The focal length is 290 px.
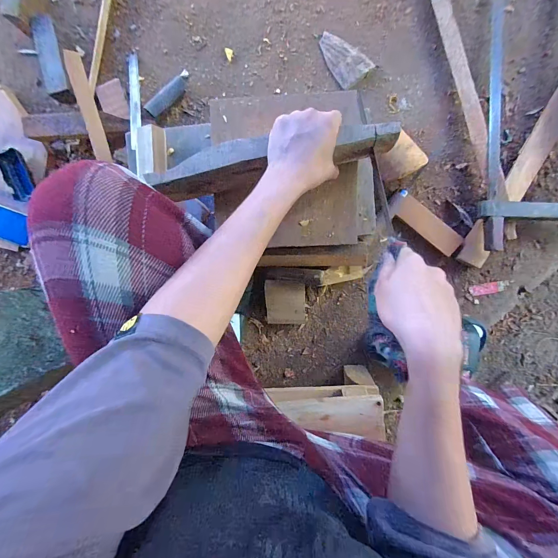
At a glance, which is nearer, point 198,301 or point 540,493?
point 198,301

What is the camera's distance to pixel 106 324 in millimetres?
261

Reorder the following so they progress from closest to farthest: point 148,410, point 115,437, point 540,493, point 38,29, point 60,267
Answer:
point 115,437 → point 148,410 → point 60,267 → point 540,493 → point 38,29

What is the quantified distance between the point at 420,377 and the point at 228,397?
217 millimetres

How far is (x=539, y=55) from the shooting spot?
638mm

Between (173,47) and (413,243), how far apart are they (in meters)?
0.70

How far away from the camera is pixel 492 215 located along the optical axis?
1.952 ft

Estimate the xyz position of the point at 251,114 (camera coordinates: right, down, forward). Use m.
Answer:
(-0.042, -0.247, 0.434)

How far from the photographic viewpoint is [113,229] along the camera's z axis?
0.25 meters

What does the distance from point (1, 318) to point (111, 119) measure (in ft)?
1.47

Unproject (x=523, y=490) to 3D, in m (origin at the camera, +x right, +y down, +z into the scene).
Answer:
(0.292, 0.252, 0.345)

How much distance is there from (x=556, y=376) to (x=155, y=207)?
1.03 meters

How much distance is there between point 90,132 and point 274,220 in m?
0.51

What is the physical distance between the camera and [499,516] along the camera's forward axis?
0.33 m

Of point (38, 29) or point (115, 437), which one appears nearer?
point (115, 437)

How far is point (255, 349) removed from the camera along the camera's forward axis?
2.300 feet

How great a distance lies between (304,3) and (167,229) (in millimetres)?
676

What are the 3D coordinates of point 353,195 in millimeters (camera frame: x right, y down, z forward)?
(112, -126, 436)

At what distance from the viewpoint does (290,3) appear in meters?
0.64

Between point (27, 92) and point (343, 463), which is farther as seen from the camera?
point (27, 92)

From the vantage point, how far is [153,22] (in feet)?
2.15

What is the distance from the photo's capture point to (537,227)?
0.65m

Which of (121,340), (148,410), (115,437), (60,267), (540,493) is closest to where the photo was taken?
(115,437)
